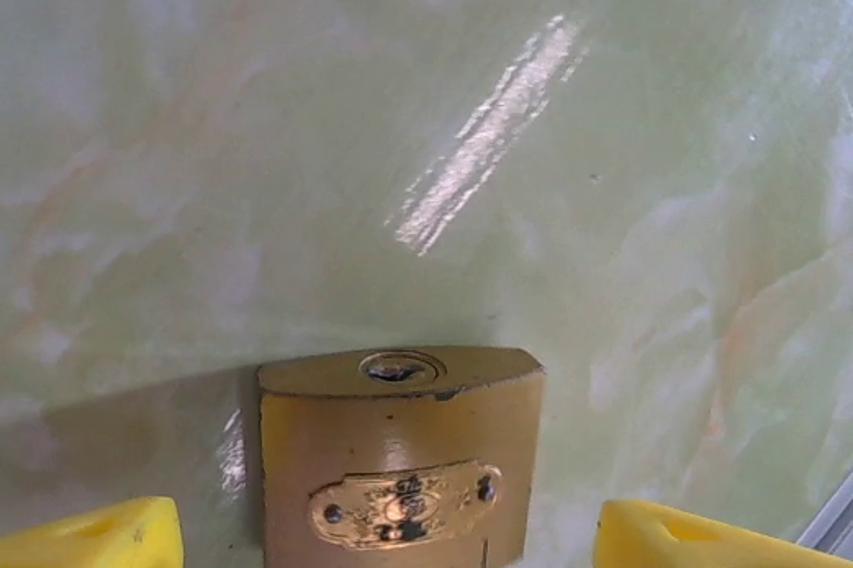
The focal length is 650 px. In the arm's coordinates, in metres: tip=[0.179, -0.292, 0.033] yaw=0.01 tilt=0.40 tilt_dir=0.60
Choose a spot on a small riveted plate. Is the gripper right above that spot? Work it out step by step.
Small riveted plate: at (410, 506)
Going straight down, the gripper lands at: (379, 476)
Gap right in the image ≈ 0.006 m
Gap up in the image ≈ -0.007 m
Image right, in the arm's axes = (cos(yaw), sin(yaw)) = (cos(0.01), sin(0.01)) = (1.000, 0.010)
Image up, in the arm's axes = (-sin(yaw), cos(yaw)) = (-0.010, 1.000)
Move = gap right × image right + gap up × image up = 0.006 × (1.000, 0.010) + (-0.007) × (-0.010, 1.000) = (0.006, -0.007) m
Goal = tip + move = (0.179, -0.292) + (0.006, -0.007) = (0.185, -0.299) m
Length of the move = √(0.006² + (-0.007)²) = 0.009 m
Lined up (within 0.02 m)? 0.009 < 0.02, so yes
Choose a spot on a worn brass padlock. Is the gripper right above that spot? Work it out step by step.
Worn brass padlock: at (400, 452)
Going straight down, the gripper lands at: (379, 476)
Gap right in the image ≈ 0.004 m
Gap up in the image ≈ 0.003 m
Image right, in the arm's axes = (cos(yaw), sin(yaw)) = (cos(0.01), sin(0.01)) = (1.000, 0.010)
Image up, in the arm's axes = (-sin(yaw), cos(yaw)) = (-0.010, 1.000)
Move = gap right × image right + gap up × image up = 0.004 × (1.000, 0.010) + 0.003 × (-0.010, 1.000) = (0.004, 0.003) m
Goal = tip + move = (0.179, -0.292) + (0.004, 0.003) = (0.183, -0.289) m
Length of the move = √(0.004² + 0.003²) = 0.005 m
Lined up (within 0.02 m)? 0.005 < 0.02, so yes
